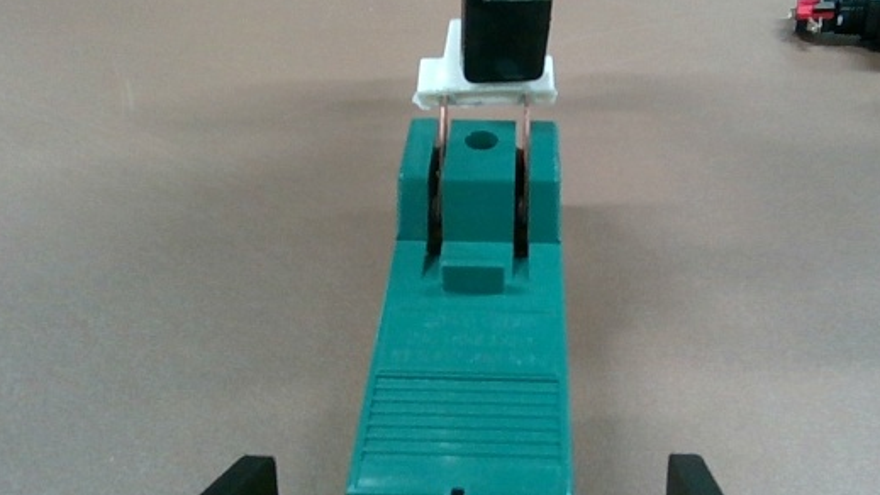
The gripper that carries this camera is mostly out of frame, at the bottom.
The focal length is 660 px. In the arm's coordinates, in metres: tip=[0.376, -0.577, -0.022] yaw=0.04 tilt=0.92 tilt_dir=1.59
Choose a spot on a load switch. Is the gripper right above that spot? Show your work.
Load switch: pixel (467, 356)
Spot straight below the gripper: (472, 491)
Gap right in the image: about -0.001 m
Gap up in the image: about 0.010 m
Image right, in the arm's axes = (cos(yaw), sin(yaw)) = (cos(0.04), sin(0.04)) = (0.999, 0.040)
Image up, in the arm's axes = (-sin(yaw), cos(yaw)) = (-0.040, 0.999)
Move = gap right * image right + gap up * image up = -0.001 * (0.999, 0.040) + 0.010 * (-0.040, 0.999) = (-0.001, 0.010) m
New position = tip + move = (0.376, -0.577) + (-0.001, 0.010) = (0.375, -0.567) m
Length of the move = sqrt((-0.001)^2 + 0.010^2) = 0.010 m
Lined up (within 0.02 m)? 0.010 < 0.02, so yes
